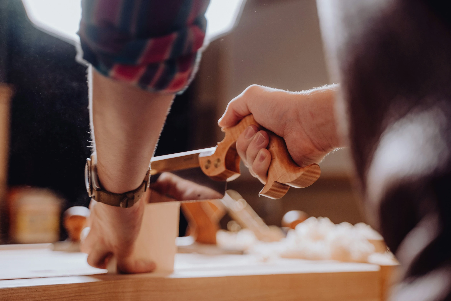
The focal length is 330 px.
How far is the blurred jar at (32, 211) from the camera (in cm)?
56.8
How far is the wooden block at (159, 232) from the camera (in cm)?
52.6
